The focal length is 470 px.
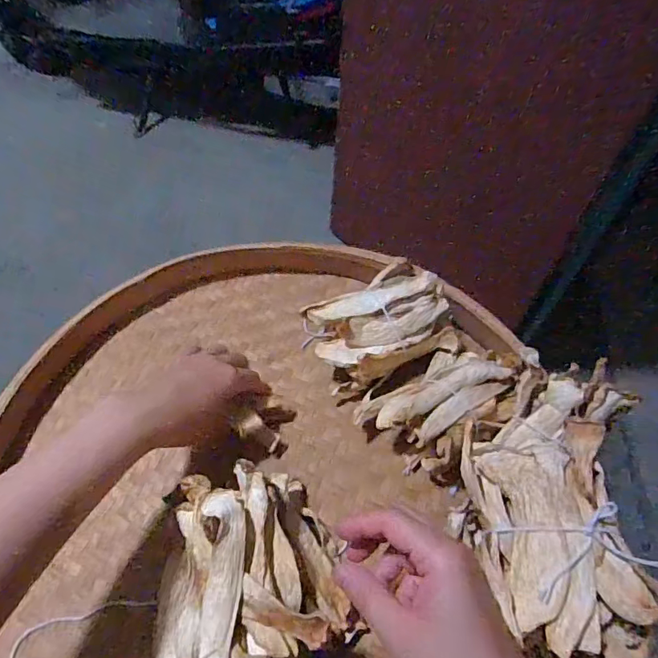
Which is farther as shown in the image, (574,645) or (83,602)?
(83,602)

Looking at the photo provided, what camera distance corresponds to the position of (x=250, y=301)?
582mm

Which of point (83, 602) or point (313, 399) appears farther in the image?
point (313, 399)

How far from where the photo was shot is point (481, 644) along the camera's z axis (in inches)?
9.76

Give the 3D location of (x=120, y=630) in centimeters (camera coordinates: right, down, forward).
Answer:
(-16.5, 23.9, 37.4)

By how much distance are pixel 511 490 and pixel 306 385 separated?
24.4 centimetres

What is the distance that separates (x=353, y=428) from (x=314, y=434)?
0.127 ft

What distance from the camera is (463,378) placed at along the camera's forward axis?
440mm

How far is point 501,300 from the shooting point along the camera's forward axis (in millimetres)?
522

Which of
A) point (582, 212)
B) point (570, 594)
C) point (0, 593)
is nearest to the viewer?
point (0, 593)

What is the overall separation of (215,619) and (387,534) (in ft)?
0.41

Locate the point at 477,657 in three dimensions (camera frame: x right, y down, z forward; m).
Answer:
(0.077, 0.171, 0.246)

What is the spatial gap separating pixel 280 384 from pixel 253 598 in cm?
22.6

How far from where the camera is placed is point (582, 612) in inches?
11.17

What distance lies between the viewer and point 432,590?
26.1 centimetres

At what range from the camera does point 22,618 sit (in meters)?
0.38

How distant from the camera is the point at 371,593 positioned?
27.8 centimetres

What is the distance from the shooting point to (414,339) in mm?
480

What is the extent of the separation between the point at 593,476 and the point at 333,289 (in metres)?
0.35

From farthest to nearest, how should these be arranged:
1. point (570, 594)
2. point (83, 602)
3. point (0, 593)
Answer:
point (83, 602) → point (570, 594) → point (0, 593)

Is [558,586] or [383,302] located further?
[383,302]

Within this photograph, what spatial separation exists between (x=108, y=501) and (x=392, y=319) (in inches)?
12.42

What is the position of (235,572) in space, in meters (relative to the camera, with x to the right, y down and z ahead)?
(-0.063, 0.164, 0.317)
